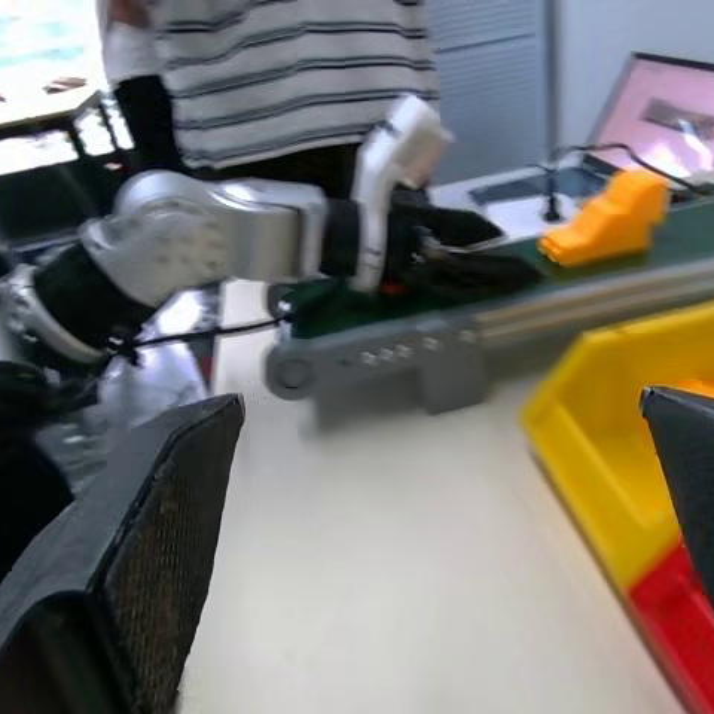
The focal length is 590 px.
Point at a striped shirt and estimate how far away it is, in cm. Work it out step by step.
Pixel: (268, 78)
Edge pixels: (168, 88), (427, 38)
Size in the image = √((427 − 168)² + (88 − 38)²) = 264 px
Physical size ≈ 39.9 cm
Depth = focal length × physical size ÷ size in the image = 590 × 39.9 ÷ 264 = 89.2 cm
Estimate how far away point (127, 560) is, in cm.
6.1
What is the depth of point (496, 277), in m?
0.36
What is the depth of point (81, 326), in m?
0.36
